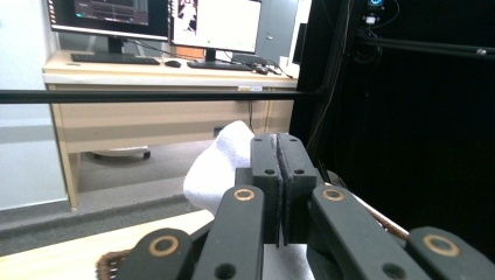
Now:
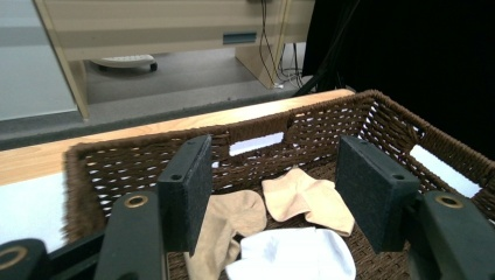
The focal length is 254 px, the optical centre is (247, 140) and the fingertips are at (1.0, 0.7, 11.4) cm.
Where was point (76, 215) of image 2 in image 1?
out of view
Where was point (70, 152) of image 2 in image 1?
[101, 261]
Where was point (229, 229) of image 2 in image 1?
out of view
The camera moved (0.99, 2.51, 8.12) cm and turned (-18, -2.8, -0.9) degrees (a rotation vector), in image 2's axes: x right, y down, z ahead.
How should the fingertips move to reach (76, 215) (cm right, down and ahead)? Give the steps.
Same point in image 1: out of view, so can't triangulate
Estimated depth ≈ 17.0 cm
Right of the camera ≈ -11.6 cm
Down from the camera ≈ 5.1 cm
Offset = (right, down, depth) − fingertips = (-11.6, 5.1, 17.0) − (1.0, 0.7, 11.4) = (-12.6, 4.4, 5.6) cm
Between the fingers? no
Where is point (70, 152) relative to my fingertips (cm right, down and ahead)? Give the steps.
Same point in image 1: (101, 261)
Lens distortion: small
Corrected for the turn = (101, 261) rotated by (18, 2.8, 0.9) degrees = (128, 170)
Shift in x = 128 − 70 = 58 px
Pixels from centre = 128 − 247 = -119 px
Depth = (focal length × move right − pixels from centre × move ahead) / shift = (254 × 0.99 − (-119) × 8.12) / 58 = (251.46 − (-966.28)) / 58 = 1217.74 / 58 = 21.0 cm
Right of the camera ≈ -14.8 cm
Down from the camera ≈ 1.0 cm
Offset = (right, down, depth) − fingertips = (-14.8, 1.0, 21.0) − (1.0, 0.7, 11.4) = (-15.8, 0.3, 9.6) cm
Between the fingers? no
